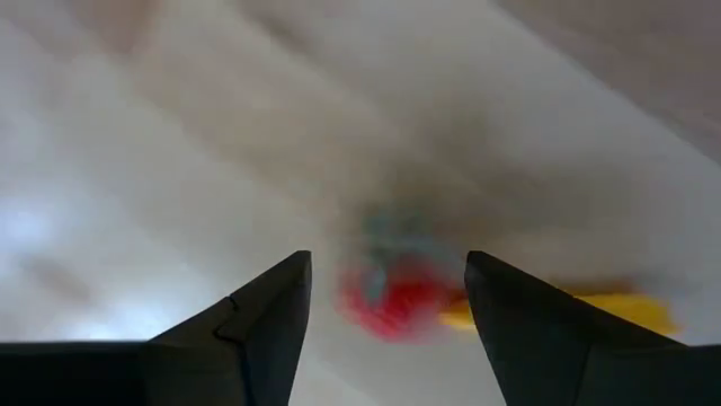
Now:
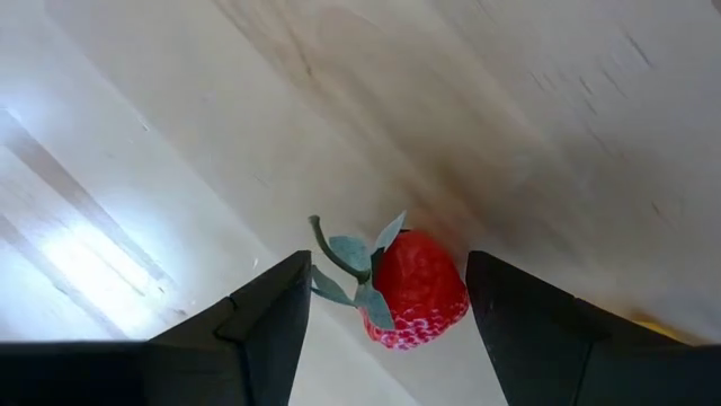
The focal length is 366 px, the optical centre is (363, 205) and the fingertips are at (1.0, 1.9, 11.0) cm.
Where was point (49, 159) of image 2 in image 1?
[58, 269]
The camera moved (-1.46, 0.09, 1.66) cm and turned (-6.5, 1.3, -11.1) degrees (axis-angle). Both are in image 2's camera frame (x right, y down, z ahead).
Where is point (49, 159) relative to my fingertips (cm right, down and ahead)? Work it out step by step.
Match in image 1: (58, 269)
Lens distortion: small
Without the rotation = (58, 269) rotated by (6.5, -1.3, 11.1) degrees = (42, 167)
Disparity in y = 167 − 159 = 8 px, too small to triangulate
Estimated depth ≈ 14.8 cm
Right of the camera ≈ -12.9 cm
Down from the camera ≈ -1.9 cm
From the fingertips = (right, down, depth) − fingertips = (-12.9, -1.9, 14.8) − (1.0, 1.9, 11.0) = (-13.9, -3.8, 3.8) cm
If I closed now, would that point be between the fingertips? no
